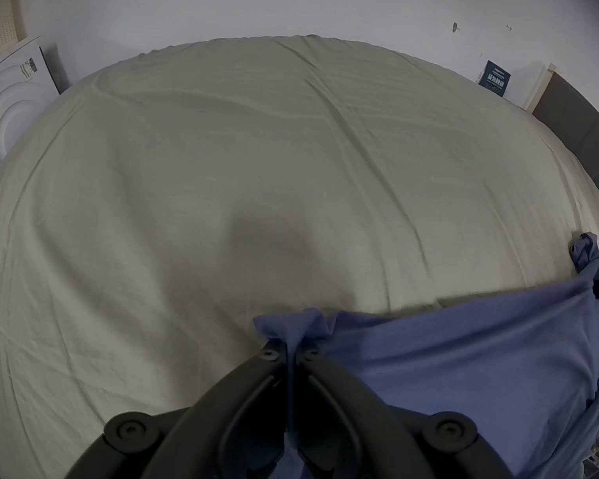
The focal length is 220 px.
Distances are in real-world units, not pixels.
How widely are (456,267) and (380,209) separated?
67 mm

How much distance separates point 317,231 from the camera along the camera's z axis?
13.1 cm

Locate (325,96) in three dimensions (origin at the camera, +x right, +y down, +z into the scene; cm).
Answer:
(3.2, -16.5, 22.4)

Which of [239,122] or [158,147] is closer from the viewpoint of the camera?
[158,147]

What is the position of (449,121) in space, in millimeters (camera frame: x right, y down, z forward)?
(210, -163, 239)

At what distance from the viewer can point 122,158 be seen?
153 mm

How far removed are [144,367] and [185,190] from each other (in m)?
0.11

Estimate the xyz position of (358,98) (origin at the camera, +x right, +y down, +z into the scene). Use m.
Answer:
(0.073, -0.170, 0.230)

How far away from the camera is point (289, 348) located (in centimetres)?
9.3

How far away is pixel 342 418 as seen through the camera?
0.05 m

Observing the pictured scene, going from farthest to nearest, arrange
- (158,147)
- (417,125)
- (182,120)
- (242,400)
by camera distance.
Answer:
(417,125) > (182,120) > (158,147) > (242,400)

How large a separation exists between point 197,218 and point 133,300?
0.209 ft

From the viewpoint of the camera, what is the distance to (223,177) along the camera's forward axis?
0.480ft

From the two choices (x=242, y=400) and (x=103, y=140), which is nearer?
(x=242, y=400)

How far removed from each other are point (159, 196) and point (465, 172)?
0.897 feet

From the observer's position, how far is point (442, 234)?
0.455ft

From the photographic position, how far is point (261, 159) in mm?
157

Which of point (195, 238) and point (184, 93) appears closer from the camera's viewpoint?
point (195, 238)

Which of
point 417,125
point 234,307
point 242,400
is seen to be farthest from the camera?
point 417,125

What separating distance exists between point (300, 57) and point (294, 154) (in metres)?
0.30

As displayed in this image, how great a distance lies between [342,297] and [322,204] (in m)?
0.06

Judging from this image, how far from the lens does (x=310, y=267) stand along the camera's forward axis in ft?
0.39

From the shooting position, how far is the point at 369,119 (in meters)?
0.20
